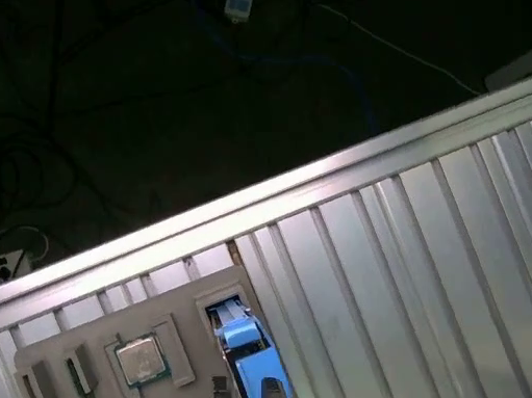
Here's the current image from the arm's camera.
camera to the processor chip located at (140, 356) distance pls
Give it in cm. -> 33.2 cm
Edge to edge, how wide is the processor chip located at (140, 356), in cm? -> 3.4 cm
